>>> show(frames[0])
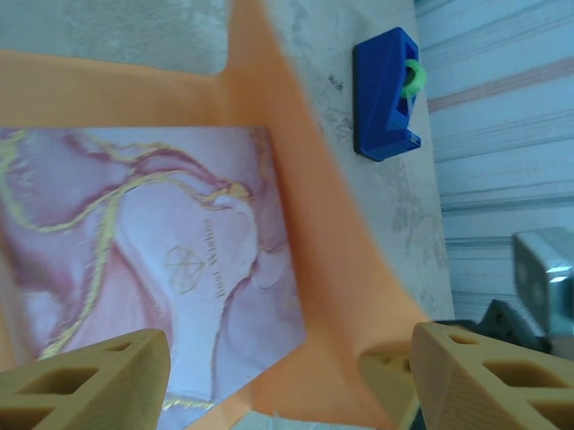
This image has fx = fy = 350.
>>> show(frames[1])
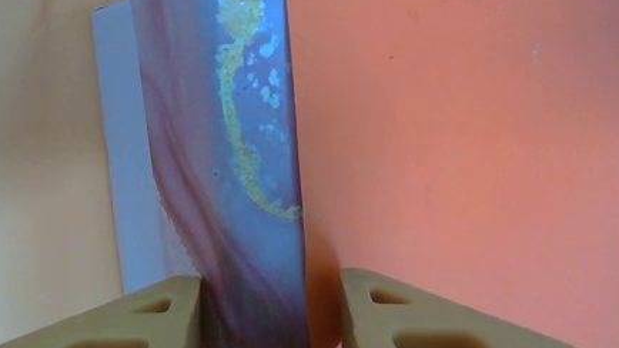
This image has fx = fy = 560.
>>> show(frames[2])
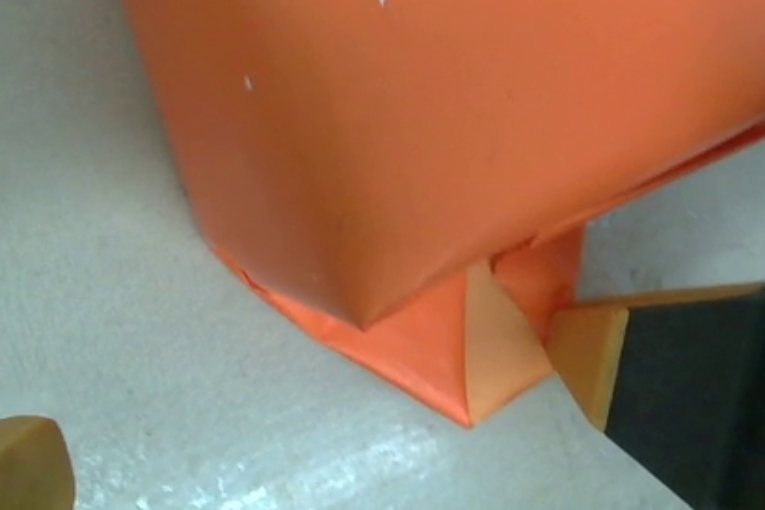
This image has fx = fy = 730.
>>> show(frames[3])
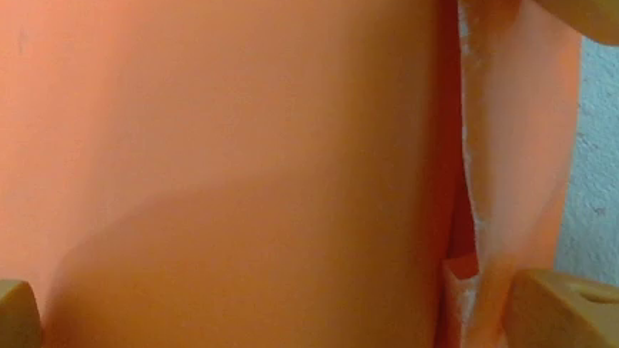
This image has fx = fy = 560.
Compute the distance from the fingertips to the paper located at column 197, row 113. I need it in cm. 3.4 cm
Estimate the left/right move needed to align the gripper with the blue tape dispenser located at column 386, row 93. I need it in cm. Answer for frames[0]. right: 12.3 cm
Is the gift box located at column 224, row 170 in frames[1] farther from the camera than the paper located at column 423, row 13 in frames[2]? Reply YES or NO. NO
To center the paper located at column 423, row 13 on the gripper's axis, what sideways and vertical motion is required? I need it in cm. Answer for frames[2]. right: 0.0 cm / up: 4.2 cm
